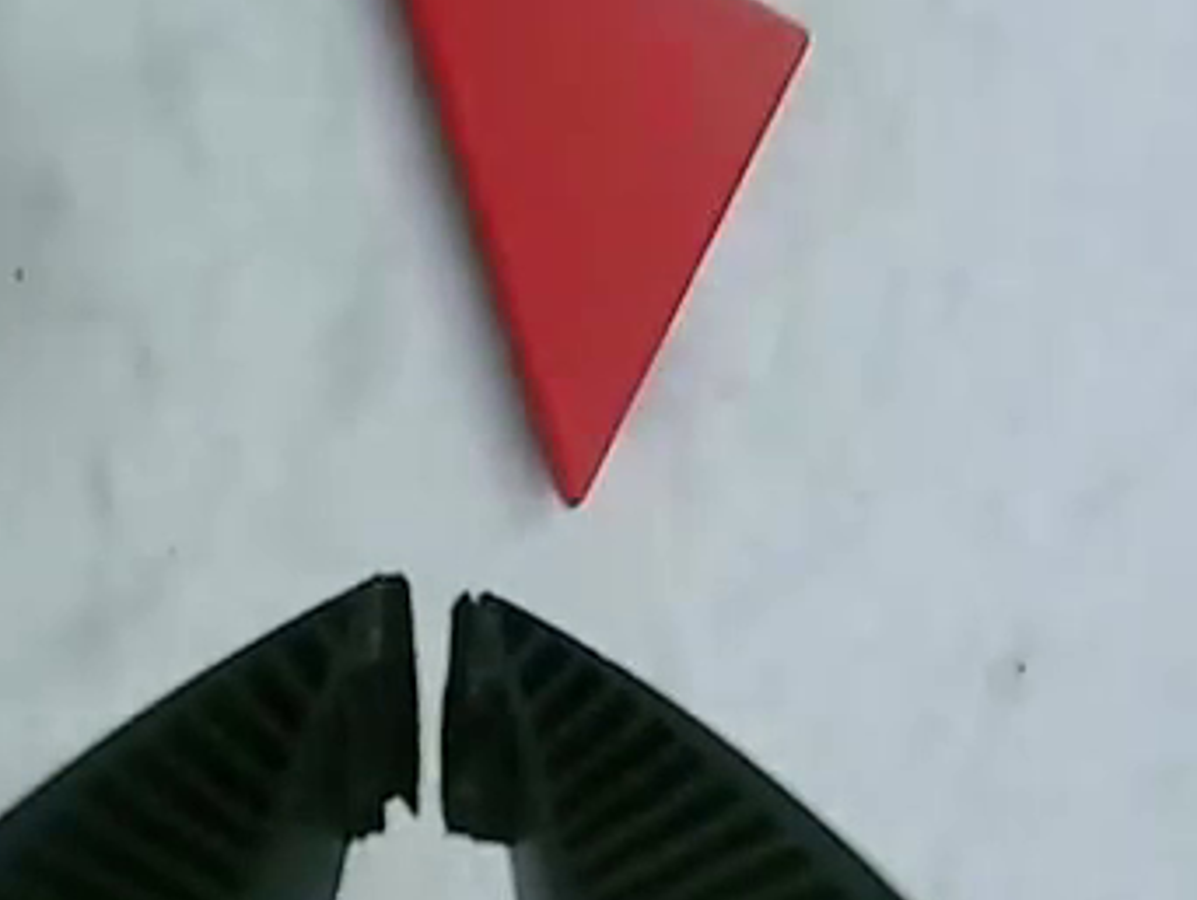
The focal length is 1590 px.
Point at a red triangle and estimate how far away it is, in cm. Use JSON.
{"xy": [603, 78], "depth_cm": 21.1}
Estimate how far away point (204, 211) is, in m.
0.204
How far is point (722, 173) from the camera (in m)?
0.214
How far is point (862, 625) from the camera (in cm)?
22.0
